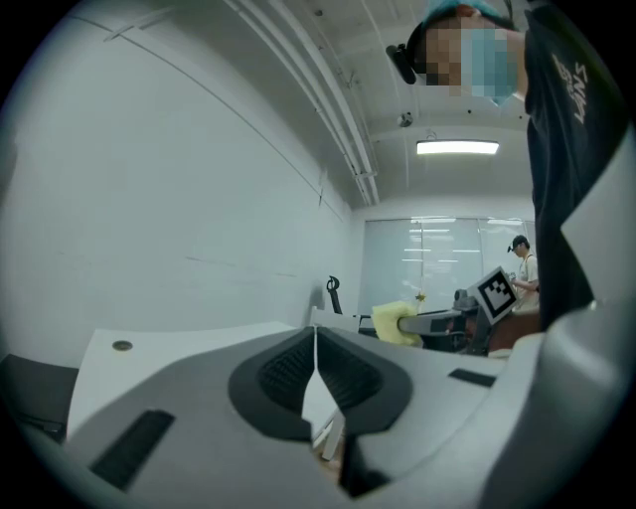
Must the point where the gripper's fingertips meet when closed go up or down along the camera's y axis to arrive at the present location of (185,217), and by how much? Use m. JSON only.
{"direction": "up", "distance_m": 0.256}

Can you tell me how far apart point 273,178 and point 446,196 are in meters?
2.939

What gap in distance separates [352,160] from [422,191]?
1625 mm

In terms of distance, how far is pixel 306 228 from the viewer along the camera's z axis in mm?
1611

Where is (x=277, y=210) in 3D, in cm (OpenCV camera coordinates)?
(-34.1, -38.5, 124.2)

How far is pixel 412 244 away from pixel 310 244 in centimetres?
185.0

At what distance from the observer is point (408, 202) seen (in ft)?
8.100

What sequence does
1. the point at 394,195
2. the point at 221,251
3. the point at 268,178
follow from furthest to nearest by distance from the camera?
1. the point at 394,195
2. the point at 268,178
3. the point at 221,251

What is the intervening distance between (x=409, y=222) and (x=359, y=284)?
1.461m

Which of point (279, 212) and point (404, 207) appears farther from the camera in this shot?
point (404, 207)

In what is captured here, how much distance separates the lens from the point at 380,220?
2678 mm

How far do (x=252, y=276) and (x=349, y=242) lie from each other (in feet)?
6.885

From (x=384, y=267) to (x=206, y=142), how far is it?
274.6 cm

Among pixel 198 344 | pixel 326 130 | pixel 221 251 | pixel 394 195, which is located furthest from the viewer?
pixel 394 195

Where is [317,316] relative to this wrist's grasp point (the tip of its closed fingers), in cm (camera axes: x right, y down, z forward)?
(-0.7, 40.2, 94.8)

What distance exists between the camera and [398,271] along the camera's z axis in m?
2.365

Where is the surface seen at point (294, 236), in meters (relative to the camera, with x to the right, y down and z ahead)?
(-0.221, -0.183, 1.441)

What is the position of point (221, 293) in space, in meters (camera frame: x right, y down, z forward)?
(-0.598, 0.242, 0.827)

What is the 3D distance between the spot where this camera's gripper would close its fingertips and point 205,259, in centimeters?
91.5

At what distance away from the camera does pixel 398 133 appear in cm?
182.3

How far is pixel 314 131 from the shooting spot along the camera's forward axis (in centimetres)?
172.1

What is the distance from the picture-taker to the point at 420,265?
2.222 metres

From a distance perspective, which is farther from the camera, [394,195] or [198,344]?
[394,195]

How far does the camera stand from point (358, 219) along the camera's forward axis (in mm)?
2849

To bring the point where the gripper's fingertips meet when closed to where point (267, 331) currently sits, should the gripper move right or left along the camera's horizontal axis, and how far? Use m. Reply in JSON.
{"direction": "left", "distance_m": 0.260}

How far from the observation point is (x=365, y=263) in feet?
8.663
